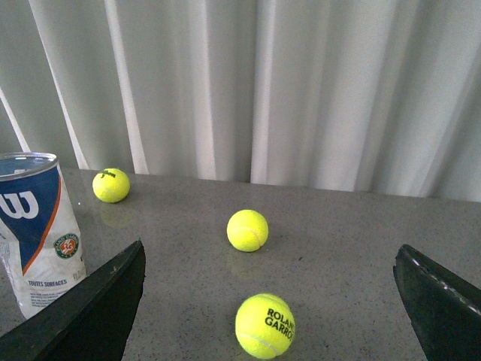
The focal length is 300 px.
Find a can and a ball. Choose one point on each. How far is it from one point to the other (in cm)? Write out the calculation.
Can: at (37, 230), depth: about 28.9 cm
Ball: at (265, 324), depth: about 30.4 cm
Offset across the image: about 24.4 cm
Depth offset = 30.4 - 28.9 = 1.5 cm
Distance = sqrt(offset across the image^2 + depth offset^2) = sqrt(24.4^2 + 1.5^2) = 24.4 cm
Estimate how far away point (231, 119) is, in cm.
63.3
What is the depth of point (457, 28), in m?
0.494
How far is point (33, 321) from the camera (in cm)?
6.4
